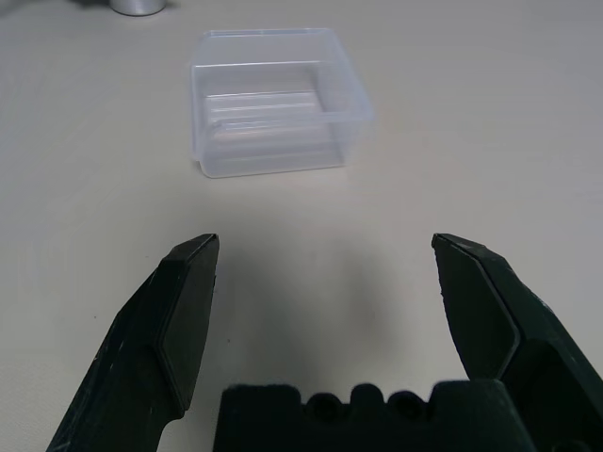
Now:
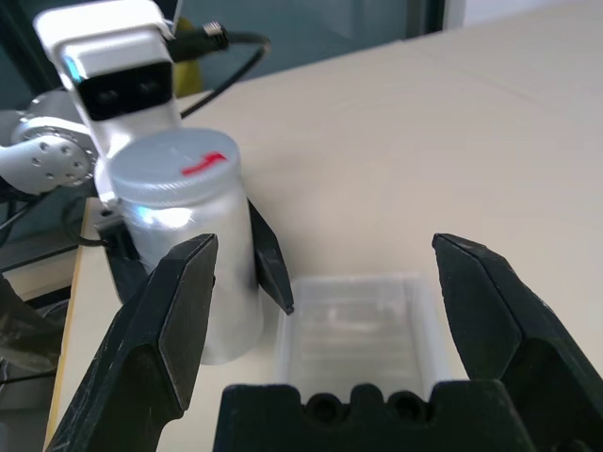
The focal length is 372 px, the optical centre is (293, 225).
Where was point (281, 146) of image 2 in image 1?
out of view
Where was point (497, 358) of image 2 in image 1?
on the gripper
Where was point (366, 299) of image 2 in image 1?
[273, 84]
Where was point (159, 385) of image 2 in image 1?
on the gripper
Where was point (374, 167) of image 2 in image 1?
out of view
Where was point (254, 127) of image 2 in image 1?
out of view
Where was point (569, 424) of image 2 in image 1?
on the gripper
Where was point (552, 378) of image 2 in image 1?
on the gripper
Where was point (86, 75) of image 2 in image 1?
out of view
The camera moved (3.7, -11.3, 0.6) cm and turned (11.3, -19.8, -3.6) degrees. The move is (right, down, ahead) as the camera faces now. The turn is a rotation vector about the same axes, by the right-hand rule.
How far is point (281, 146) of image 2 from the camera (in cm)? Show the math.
Same point in image 1: out of view, so can't triangulate
Estimated depth ≈ 53.3 cm
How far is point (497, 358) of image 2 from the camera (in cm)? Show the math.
Same point in image 1: it moves with the camera, so can't triangulate
Estimated depth ≈ 8.3 cm
